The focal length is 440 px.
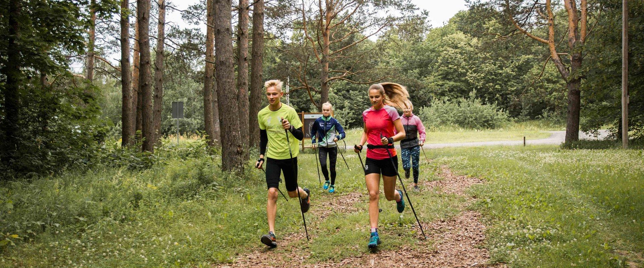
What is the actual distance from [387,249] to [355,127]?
4232cm

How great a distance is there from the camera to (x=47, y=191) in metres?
7.86

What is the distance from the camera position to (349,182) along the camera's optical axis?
11.3m

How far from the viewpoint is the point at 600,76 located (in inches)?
752

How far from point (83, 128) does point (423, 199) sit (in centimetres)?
911

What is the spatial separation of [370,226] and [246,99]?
8046mm

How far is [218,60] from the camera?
10359 millimetres

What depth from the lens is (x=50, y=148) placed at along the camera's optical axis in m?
10.8

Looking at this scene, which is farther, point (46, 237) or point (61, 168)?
point (61, 168)

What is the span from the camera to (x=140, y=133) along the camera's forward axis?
14859mm

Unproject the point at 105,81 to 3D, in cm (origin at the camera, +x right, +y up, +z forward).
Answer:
(-2164, 527, 4384)

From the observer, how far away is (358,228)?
6910 millimetres

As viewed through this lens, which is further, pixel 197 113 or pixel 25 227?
pixel 197 113

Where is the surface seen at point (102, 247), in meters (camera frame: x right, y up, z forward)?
(-2.93, -1.51, 5.88)

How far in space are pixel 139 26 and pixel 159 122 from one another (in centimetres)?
535

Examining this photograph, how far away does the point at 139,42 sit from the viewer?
15008mm

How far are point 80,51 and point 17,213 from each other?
5.16m

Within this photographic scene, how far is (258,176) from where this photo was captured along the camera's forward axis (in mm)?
10891

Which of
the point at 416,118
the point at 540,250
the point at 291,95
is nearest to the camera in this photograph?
the point at 540,250

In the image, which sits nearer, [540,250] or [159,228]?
[540,250]

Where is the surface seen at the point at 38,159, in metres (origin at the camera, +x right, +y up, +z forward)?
(-6.53, -0.59, 10.10)

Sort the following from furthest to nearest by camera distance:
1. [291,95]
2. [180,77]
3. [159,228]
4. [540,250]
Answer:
1. [291,95]
2. [180,77]
3. [159,228]
4. [540,250]

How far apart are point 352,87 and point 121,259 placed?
4426 centimetres
